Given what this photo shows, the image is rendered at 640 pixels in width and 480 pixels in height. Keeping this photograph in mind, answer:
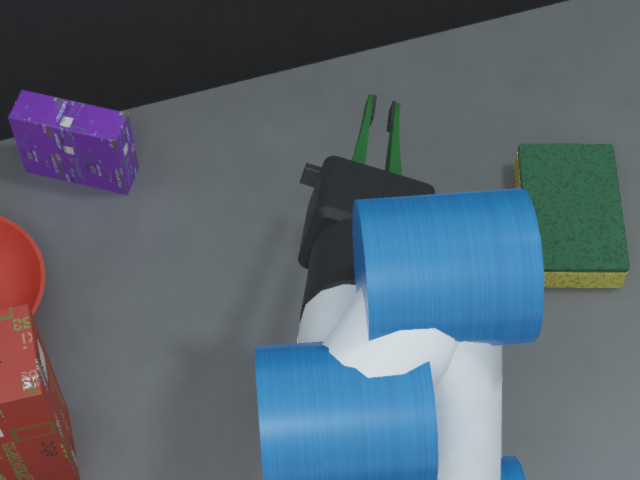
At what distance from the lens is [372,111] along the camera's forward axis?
887 millimetres

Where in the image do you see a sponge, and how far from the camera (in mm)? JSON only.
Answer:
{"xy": [576, 212], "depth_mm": 990}

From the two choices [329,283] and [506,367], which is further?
[506,367]

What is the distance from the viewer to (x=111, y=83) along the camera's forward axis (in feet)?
4.191

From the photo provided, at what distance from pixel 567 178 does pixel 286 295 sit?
0.758 ft

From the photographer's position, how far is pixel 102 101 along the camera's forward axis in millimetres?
1295

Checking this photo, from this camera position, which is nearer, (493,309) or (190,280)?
(493,309)

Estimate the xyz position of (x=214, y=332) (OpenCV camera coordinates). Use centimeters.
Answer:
(-7.7, 6.8, 97.0)

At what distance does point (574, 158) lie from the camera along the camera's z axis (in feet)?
3.337

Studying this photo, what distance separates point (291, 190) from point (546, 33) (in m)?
0.268

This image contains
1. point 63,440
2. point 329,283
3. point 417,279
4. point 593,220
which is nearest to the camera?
point 417,279

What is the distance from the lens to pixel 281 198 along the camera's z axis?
3.388 feet

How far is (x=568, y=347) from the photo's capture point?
3.159ft

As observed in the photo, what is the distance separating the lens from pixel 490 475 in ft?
2.273

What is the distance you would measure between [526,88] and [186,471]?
16.75 inches

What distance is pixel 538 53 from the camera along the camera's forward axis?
43.74 inches

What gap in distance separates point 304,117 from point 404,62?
0.101 m

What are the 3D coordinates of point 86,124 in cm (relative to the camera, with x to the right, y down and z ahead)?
(-17.3, -8.5, 98.1)
